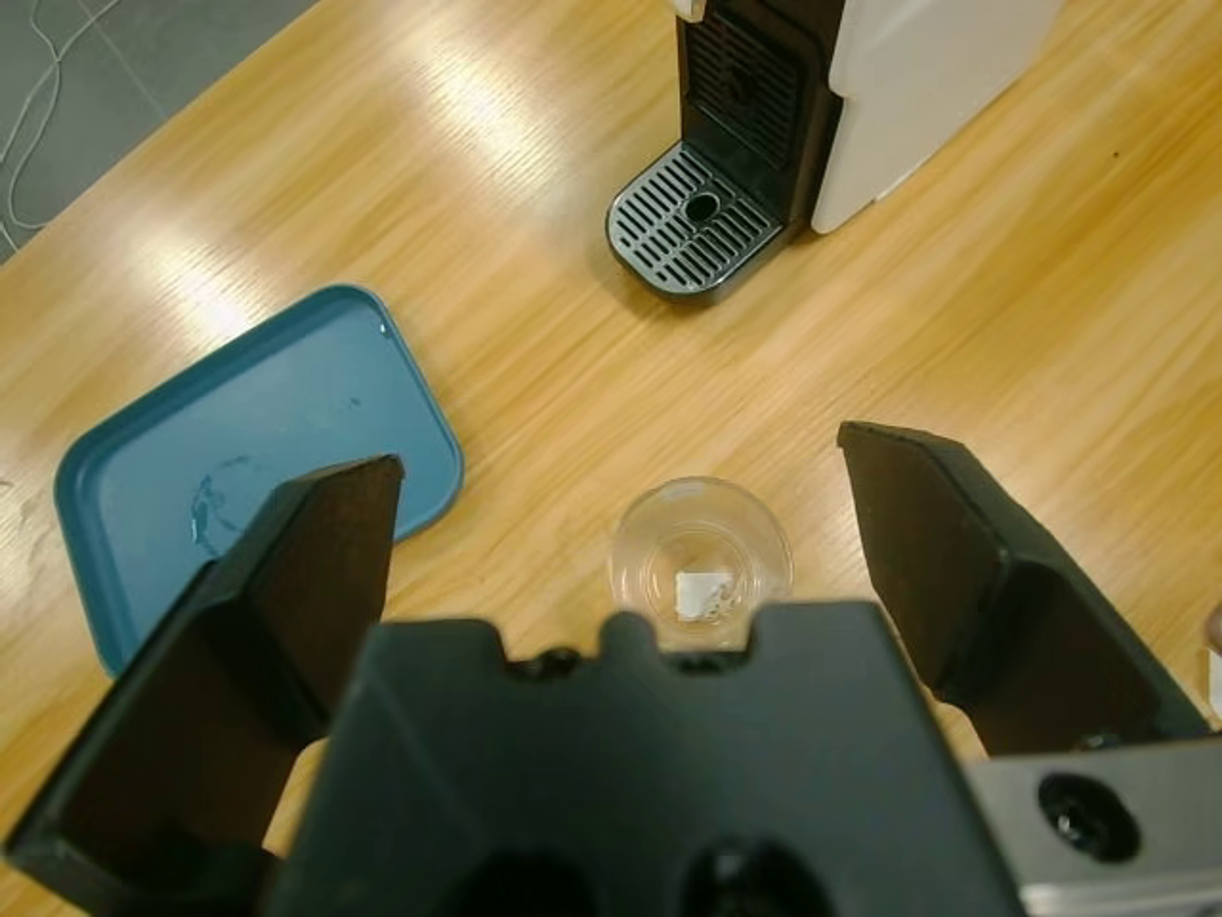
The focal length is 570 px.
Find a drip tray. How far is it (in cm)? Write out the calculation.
Position in the image: (684, 228)
Edge pixels: (639, 273), (731, 181)
Size in the image = √((731 - 639)² + (273 - 181)²) = 130 px
Physical size ≈ 7.4 cm
Depth = focal length × physical size / size in the image = 570 × 7.4 / 130 = 32.4 cm
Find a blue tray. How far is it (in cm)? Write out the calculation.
Position in the image: (319, 386)
Edge pixels: (72, 559), (425, 382)
Size in the image = √((425 - 72)² + (559 - 382)²) = 395 px
Physical size ≈ 23.6 cm
Depth = focal length × physical size / size in the image = 570 × 23.6 / 395 = 34.1 cm
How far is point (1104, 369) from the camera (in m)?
0.295
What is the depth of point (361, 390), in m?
0.345
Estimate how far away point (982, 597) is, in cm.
7.6
